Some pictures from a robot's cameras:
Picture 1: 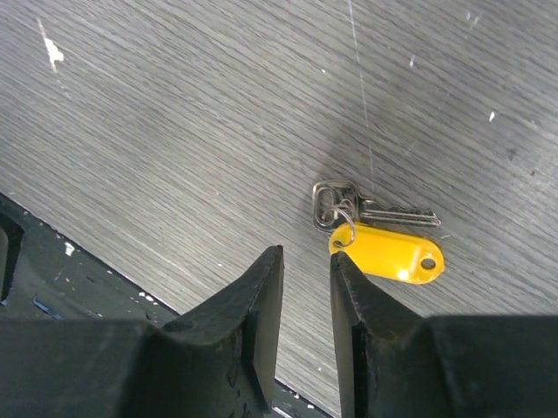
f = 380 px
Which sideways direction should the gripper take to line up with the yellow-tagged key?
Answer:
Right
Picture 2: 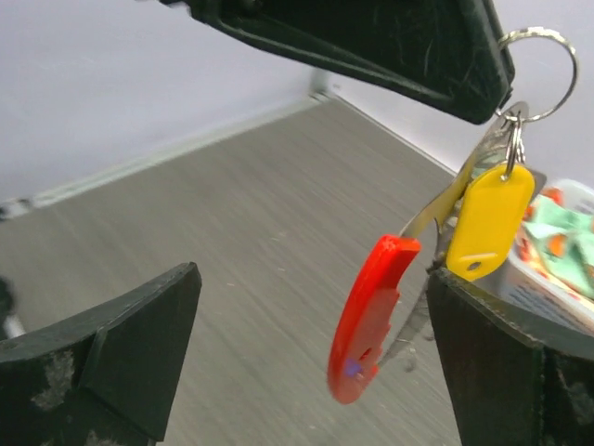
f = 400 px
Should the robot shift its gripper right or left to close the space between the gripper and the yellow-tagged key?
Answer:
Right
